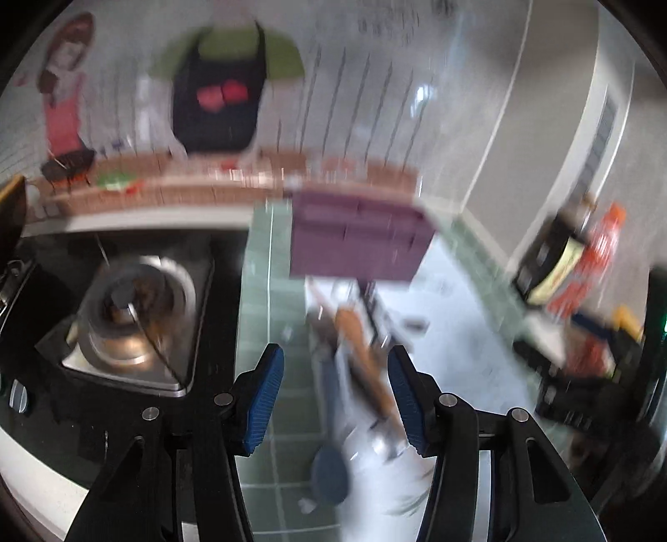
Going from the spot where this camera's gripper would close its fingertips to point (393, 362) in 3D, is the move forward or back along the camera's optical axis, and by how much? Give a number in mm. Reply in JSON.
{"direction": "back", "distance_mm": 24}

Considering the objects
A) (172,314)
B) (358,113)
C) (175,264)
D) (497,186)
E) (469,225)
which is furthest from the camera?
(469,225)

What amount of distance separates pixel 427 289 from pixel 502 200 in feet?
0.858

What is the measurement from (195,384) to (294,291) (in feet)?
0.569

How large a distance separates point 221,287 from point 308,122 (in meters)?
0.300

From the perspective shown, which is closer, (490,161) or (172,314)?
(172,314)

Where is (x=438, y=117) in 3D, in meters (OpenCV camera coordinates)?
(0.197, -0.310, 0.383)

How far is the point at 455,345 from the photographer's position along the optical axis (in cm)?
32.8

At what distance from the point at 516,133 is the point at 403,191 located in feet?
0.942

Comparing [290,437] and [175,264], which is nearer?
[290,437]

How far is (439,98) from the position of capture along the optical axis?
0.353 meters

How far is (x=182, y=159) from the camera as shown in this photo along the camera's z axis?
368 mm

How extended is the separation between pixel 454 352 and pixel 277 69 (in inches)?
19.77

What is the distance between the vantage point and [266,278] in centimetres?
33.4

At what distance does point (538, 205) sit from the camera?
0.334 meters

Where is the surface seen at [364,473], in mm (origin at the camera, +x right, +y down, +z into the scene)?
(28, 183, 194)

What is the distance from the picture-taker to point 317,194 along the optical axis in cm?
33.4

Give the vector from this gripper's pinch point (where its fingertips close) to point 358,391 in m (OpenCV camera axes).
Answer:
(0.026, 0.082, 0.126)

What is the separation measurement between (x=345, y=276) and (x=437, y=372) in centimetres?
18.0

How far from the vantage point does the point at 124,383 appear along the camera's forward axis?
18.4cm

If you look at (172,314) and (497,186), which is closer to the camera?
(172,314)

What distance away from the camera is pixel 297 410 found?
228mm

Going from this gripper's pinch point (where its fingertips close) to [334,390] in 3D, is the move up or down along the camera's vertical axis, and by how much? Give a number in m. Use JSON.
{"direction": "down", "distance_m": 0.079}

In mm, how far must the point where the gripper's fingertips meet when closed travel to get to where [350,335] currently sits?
179

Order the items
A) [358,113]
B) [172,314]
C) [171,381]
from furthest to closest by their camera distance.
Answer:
[358,113] > [172,314] > [171,381]

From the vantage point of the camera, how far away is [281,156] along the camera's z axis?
1.345 feet

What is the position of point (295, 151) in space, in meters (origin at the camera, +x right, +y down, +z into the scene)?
(-0.068, -0.229, 0.408)
